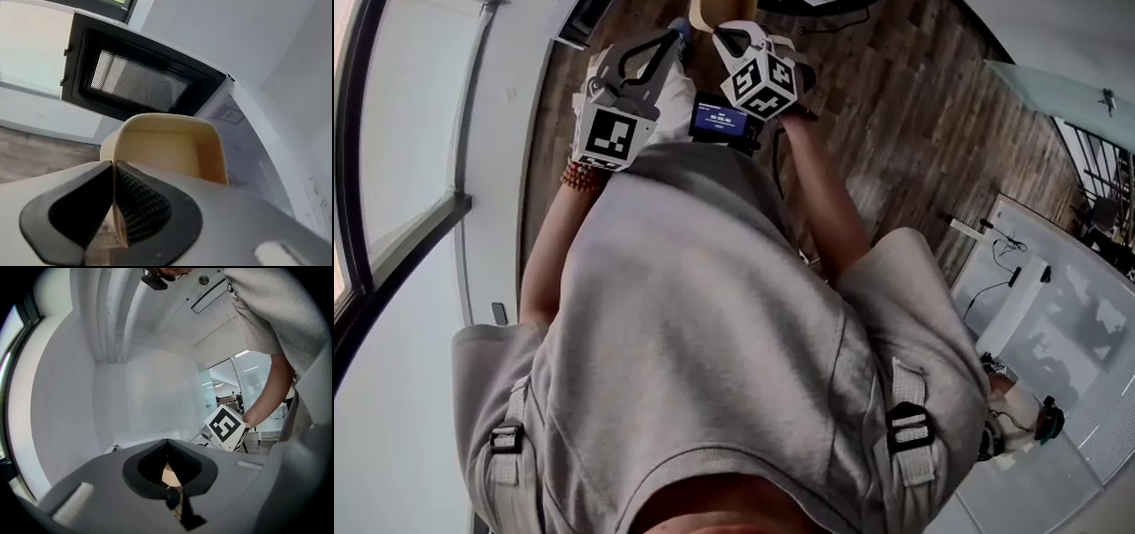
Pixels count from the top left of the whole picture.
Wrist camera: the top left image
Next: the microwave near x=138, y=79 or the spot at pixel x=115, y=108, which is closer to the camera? the microwave near x=138, y=79
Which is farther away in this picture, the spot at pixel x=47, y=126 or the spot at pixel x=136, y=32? the spot at pixel x=47, y=126
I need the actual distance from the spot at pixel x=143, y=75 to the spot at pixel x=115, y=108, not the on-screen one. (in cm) 11 cm
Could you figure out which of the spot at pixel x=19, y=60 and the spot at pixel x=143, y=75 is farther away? the spot at pixel x=19, y=60
